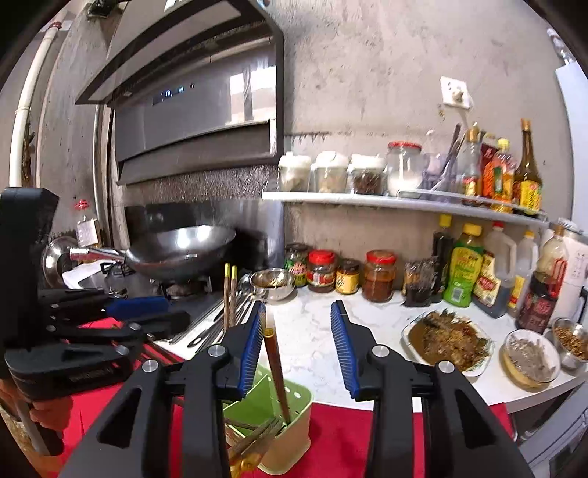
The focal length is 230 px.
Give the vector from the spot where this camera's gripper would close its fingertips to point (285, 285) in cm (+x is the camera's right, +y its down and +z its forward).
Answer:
(-3.1, 5.4, 48.3)

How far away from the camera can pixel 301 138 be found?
59.6 centimetres

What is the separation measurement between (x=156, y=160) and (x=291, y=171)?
624 millimetres

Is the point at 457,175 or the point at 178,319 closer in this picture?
the point at 178,319

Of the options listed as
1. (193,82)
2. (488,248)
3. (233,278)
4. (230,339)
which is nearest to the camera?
(230,339)

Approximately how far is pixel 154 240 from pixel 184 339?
1.371 feet

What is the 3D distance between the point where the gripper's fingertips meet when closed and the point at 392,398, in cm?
7.9

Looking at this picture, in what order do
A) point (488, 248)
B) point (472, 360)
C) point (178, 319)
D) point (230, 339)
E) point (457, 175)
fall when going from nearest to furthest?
point (230, 339)
point (178, 319)
point (472, 360)
point (457, 175)
point (488, 248)

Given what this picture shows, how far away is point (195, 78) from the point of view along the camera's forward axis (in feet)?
1.796

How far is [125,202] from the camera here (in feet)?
3.064

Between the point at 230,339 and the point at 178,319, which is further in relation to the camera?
the point at 178,319

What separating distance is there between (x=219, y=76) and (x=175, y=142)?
29.0 centimetres

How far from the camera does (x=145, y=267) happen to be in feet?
1.512

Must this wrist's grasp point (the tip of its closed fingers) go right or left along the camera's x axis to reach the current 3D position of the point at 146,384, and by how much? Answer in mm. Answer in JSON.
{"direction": "left", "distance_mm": 53}

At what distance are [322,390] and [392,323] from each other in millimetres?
257

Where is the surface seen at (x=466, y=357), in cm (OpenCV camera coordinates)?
(33.1, 20.7, 31.3)

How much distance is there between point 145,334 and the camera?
0.381 ft

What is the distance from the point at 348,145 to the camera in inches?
22.20

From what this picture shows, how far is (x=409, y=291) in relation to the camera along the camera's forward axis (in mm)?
559

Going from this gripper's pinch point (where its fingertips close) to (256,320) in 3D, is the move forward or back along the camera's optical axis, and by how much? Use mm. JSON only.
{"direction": "back", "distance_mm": 22}

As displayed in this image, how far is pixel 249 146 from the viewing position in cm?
61.6

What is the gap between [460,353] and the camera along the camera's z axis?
32.6 centimetres

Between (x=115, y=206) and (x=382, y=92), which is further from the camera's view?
(x=115, y=206)

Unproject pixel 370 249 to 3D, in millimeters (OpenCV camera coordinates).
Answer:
(215, -6, 638)

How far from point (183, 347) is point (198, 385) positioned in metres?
0.445

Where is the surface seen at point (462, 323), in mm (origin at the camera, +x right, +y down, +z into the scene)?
(392, 170, 411)

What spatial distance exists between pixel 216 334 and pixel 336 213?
1.481ft
